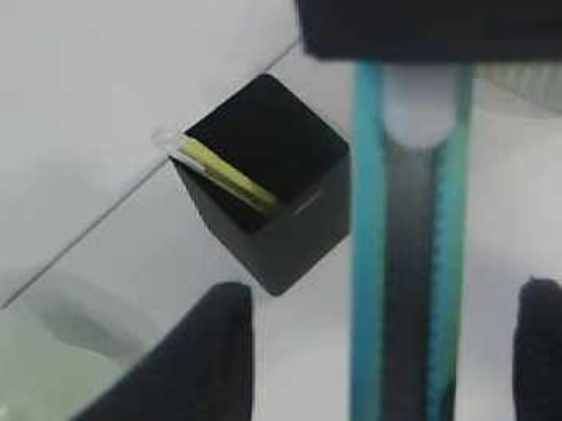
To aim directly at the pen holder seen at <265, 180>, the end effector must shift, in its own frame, down.
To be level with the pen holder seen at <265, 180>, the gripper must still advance 37.8 cm.
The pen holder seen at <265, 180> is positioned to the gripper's left.
